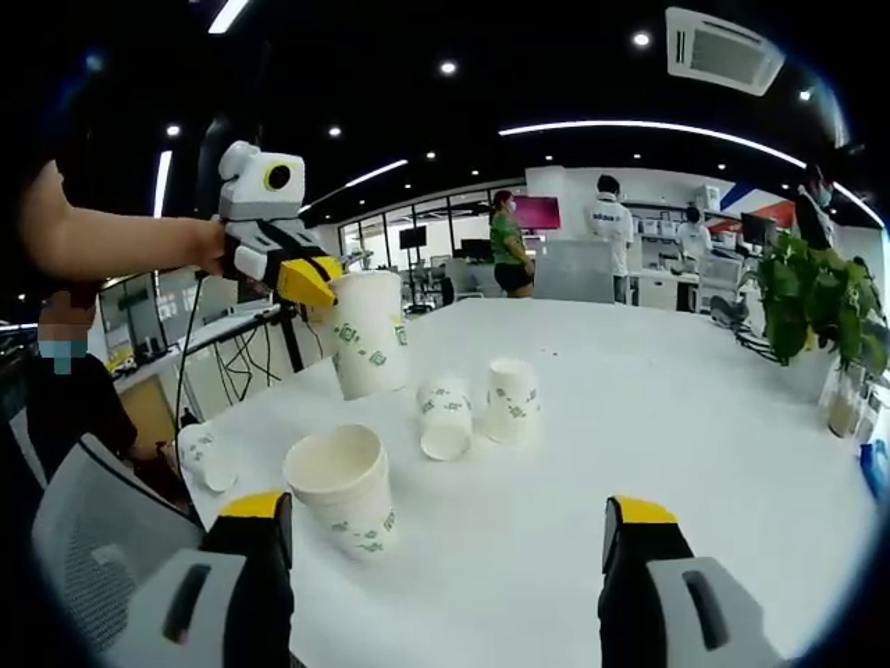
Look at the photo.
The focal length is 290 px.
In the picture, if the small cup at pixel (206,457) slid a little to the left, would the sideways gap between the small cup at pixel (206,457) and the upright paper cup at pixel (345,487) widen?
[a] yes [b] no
a

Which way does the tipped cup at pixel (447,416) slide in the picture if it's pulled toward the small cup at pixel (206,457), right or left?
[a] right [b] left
b

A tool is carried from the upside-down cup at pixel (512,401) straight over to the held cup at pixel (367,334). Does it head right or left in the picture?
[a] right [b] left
b

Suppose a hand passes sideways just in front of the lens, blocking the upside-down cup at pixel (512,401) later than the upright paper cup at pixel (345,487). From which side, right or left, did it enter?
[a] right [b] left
b

